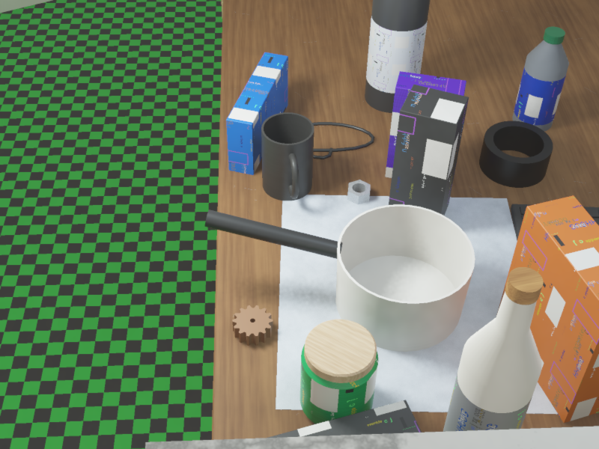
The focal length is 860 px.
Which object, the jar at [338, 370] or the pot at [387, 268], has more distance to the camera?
pot
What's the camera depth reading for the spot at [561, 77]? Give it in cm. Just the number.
132.3
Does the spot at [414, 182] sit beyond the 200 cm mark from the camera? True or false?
false
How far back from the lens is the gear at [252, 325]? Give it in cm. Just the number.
106.9
